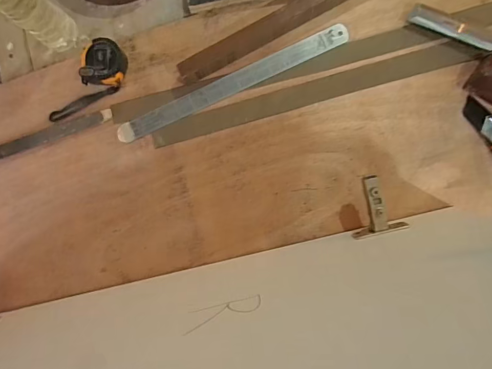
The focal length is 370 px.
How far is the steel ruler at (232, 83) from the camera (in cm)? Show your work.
Endpoints: (118, 138), (348, 31)
True size ≈ 35.0 cm
Size in the image = √((348 − 118)² + (138 − 31)²) = 254 px
Distance = focal length × true size / size in the image = 370 × 35.0 / 254 = 51.0 cm
